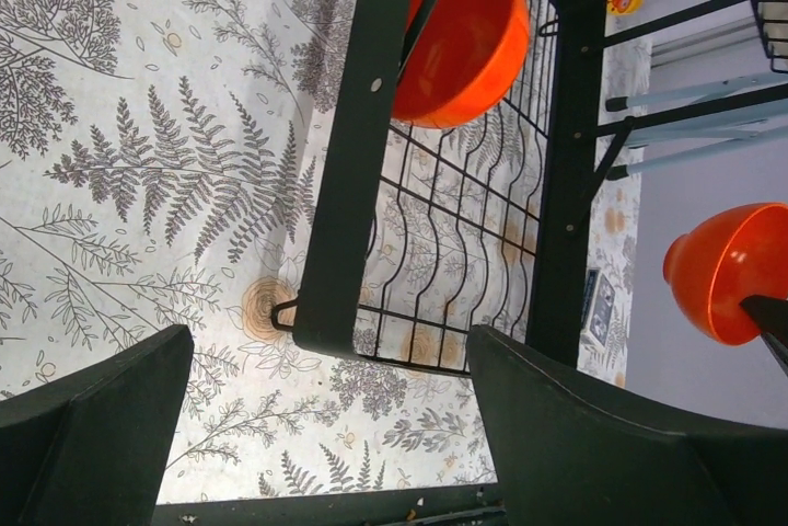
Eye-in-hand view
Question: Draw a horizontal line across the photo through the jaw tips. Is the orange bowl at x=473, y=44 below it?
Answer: no

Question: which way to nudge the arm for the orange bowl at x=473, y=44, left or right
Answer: right

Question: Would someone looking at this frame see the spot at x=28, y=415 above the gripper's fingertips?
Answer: no

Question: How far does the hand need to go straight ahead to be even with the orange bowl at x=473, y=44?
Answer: 20.7cm

